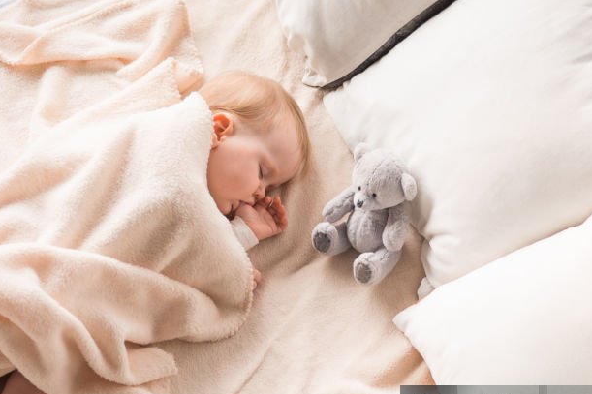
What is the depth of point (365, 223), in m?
1.275
